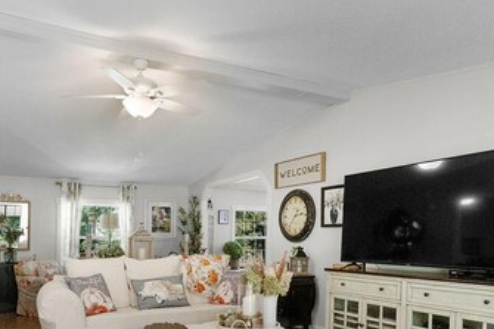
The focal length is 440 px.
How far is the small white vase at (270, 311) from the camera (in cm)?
314.5
